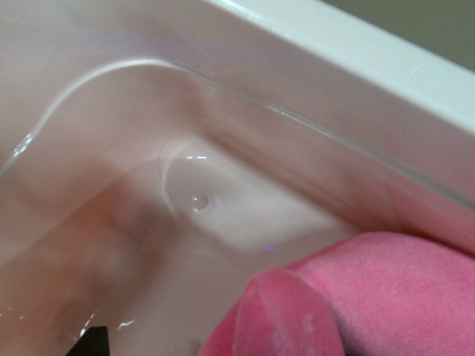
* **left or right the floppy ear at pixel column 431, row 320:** right
